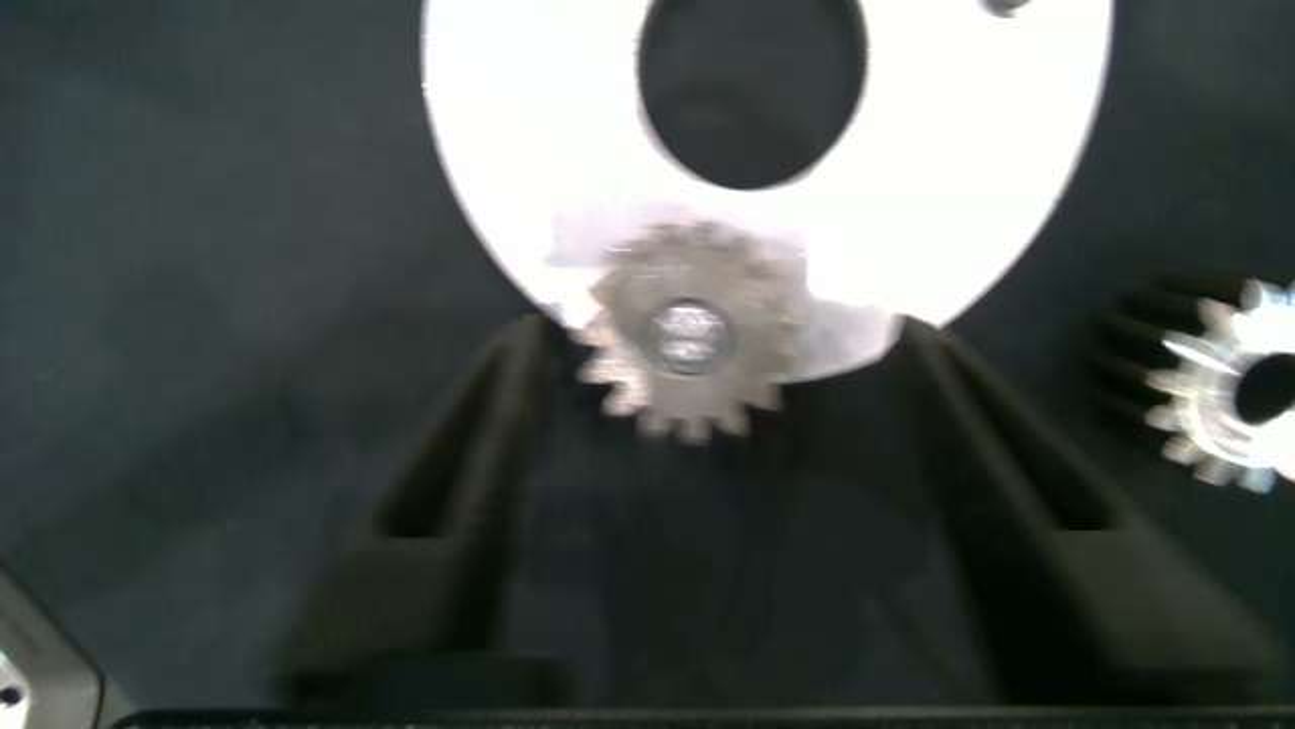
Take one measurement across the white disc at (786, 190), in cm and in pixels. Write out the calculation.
True size ≈ 12.9 cm
Endpoints: (454, 190), (1061, 190)
Size in pixels = 1061 − 454 = 607 px
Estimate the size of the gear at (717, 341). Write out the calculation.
True size ≈ 3.7 cm
Endpoints: (593, 297), (789, 368)
Size in pixels = √((789 − 593)² + (368 − 297)²) = 208 px
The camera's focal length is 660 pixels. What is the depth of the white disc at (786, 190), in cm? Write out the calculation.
Depth = focal length × true size ÷ size in pixels = 660 × 12.9 ÷ 607 = 14.0 cm
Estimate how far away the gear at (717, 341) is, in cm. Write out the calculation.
Depth = focal length × true size ÷ size in pixels = 660 × 3.7 ÷ 208 = 11.7 cm
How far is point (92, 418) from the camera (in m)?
0.178
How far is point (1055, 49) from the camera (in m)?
0.129
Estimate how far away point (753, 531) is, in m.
0.167
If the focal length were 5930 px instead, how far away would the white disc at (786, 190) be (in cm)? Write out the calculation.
Depth = focal length × true size ÷ size in pixels = 5930 × 12.9 ÷ 607 = 126.0 cm
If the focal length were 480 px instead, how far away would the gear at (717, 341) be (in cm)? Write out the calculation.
Depth = focal length × true size ÷ size in pixels = 480 × 3.7 ÷ 208 = 8.5 cm
